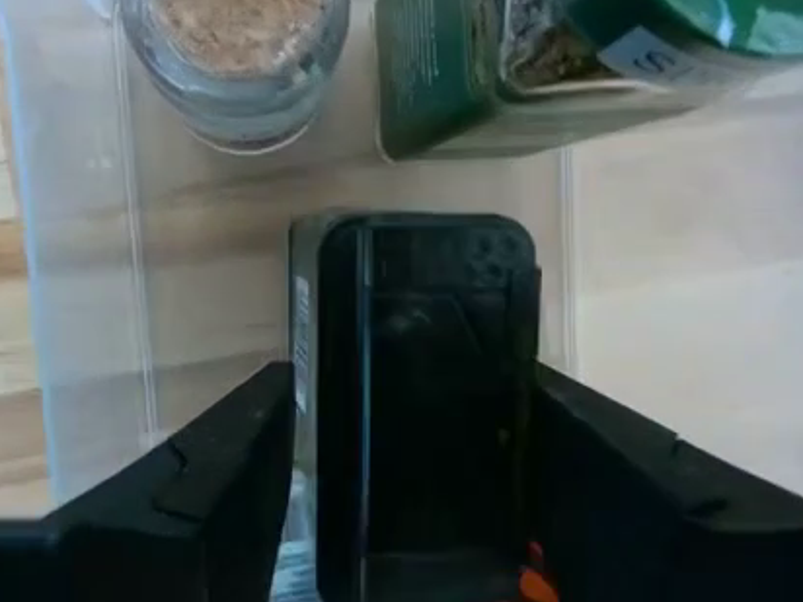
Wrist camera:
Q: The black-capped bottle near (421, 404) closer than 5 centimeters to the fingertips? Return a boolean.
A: true
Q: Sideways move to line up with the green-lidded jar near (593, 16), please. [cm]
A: right: 1.7 centimeters
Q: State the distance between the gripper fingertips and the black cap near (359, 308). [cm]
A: about 2.9 centimeters
